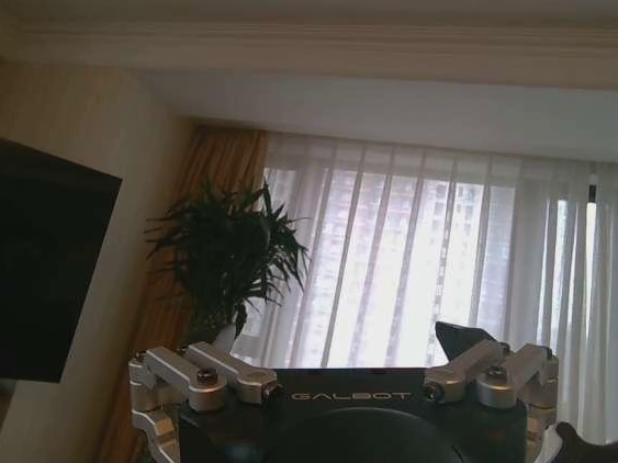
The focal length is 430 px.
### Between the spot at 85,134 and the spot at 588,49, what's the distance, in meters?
2.26

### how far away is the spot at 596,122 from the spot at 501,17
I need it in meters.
0.65

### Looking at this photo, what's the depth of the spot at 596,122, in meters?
1.87

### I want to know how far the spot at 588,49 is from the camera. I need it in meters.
1.64

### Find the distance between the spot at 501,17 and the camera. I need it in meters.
1.68

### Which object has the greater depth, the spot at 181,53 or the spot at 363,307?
spot at 363,307

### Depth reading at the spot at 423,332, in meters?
2.36

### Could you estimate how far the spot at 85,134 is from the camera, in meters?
2.15

